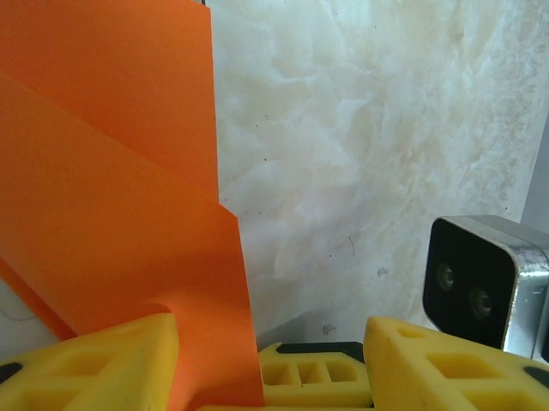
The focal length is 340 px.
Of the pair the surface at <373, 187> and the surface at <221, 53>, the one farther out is the surface at <373, 187>.
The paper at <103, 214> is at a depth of 7.8 cm.
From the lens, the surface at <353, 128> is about 15.0 cm away.
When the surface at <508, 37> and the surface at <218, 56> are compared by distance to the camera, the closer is the surface at <218, 56>.
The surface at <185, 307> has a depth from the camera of 9.1 cm.
